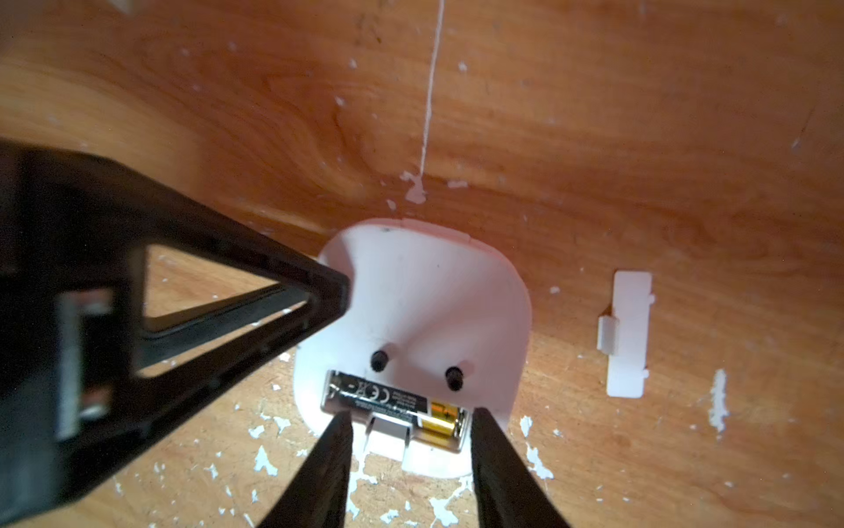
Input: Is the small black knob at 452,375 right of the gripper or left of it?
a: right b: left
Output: a
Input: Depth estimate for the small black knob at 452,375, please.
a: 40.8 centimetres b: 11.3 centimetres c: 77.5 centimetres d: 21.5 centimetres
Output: b
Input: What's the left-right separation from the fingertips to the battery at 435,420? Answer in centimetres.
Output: right: 0.8 centimetres
